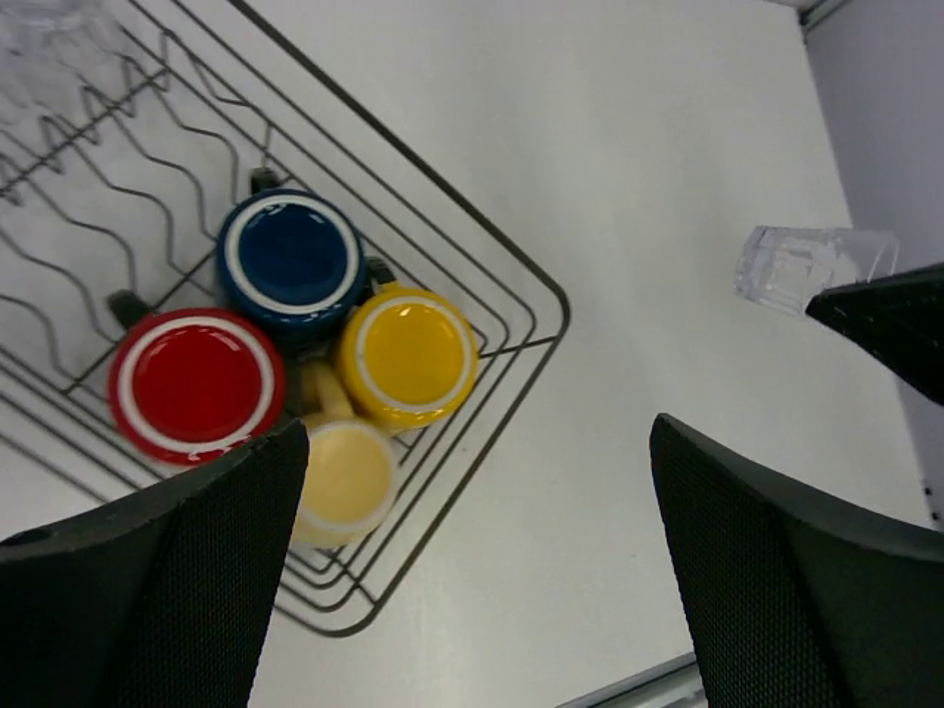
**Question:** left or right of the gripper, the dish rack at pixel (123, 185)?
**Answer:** Left

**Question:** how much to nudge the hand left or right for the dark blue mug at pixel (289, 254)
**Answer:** Left: 0.105 m

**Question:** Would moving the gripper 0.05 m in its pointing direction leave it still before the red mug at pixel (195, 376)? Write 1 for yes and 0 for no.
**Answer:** 1

